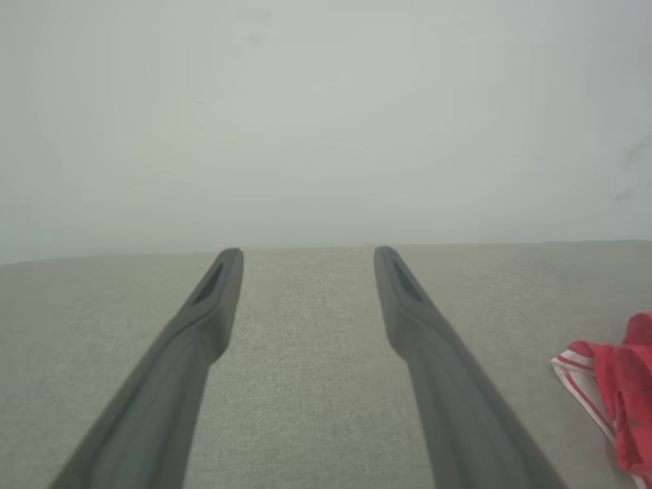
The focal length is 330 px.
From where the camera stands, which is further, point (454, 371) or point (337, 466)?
point (337, 466)

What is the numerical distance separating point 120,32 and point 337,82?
1.023ft

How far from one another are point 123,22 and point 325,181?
0.368 m

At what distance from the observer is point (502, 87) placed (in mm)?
541

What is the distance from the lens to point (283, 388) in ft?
0.814

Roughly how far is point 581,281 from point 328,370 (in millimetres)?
331

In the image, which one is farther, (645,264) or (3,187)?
(3,187)

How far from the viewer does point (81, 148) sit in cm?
49.6

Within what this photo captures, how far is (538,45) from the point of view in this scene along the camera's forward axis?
20.33 inches

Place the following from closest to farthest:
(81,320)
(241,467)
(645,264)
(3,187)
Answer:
(241,467)
(81,320)
(645,264)
(3,187)

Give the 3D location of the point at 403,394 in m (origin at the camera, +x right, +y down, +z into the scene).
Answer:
(0.056, 0.110, 0.247)

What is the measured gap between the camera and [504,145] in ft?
1.937

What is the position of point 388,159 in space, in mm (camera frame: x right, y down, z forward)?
(108, -148, 573)

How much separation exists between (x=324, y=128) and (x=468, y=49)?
25.6cm

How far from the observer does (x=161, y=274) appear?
1.260 feet

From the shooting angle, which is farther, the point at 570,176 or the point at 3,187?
the point at 570,176

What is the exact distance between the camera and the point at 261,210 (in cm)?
58.2

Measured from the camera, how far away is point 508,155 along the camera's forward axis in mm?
600

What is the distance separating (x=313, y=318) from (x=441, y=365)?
253 mm

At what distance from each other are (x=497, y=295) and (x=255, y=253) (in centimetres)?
28.8

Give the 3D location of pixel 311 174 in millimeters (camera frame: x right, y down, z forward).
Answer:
(-25, -121, 565)

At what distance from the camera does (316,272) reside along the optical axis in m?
0.392

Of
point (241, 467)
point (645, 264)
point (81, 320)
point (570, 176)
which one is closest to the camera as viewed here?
point (241, 467)
